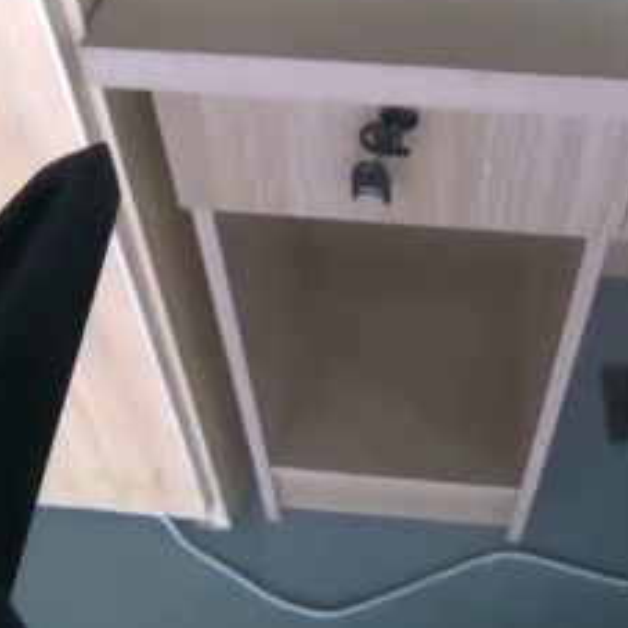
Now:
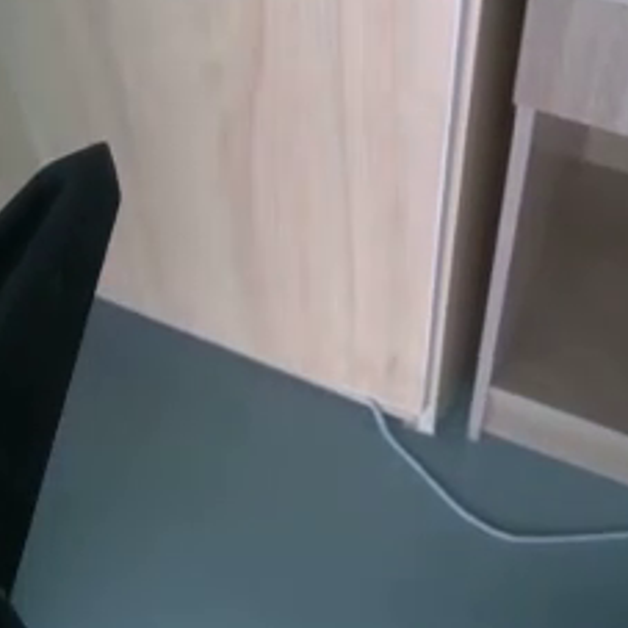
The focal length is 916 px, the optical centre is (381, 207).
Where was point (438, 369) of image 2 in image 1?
[210, 468]
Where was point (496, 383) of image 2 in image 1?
[277, 463]
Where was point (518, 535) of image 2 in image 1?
[339, 608]
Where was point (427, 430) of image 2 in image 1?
[223, 524]
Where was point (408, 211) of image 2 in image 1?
[111, 334]
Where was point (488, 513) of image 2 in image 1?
[303, 594]
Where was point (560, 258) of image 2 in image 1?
[319, 307]
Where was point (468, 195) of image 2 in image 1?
[174, 300]
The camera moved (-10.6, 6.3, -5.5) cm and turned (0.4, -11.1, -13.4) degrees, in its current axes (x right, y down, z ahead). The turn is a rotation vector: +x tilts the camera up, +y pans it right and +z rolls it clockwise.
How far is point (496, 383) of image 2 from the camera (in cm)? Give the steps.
Same point in image 1: (277, 463)
Lens distortion: small
Without the rotation = (277, 463) rotated by (-0.4, 11.1, 13.4) degrees = (397, 457)
Shift in x = 397 - 496 = -99 px
Pixels from centre = 397 - 381 = 16 px
Depth = (focal length · move right - pixels from centre · move ahead) / shift = (916 · (-10.6) - 16 · (-5.5)) / (-99) = (-9709.6 - (-88)) / (-99) = -9621.6 / (-99) = 97.2 cm
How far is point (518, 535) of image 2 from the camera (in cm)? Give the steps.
Same point in image 1: (339, 608)
Lens distortion: small
Without the rotation = (339, 608) rotated by (-0.4, 11.1, 13.4) degrees = (422, 616)
Shift in x = 422 - 518 = -96 px
Pixels from centre = 422 - 381 = 41 px
Depth = (focal length · move right - pixels from centre · move ahead) / shift = (916 · (-10.6) - 41 · (-5.5)) / (-96) = (-9709.6 - (-225.5)) / (-96) = -9484.1 / (-96) = 98.8 cm
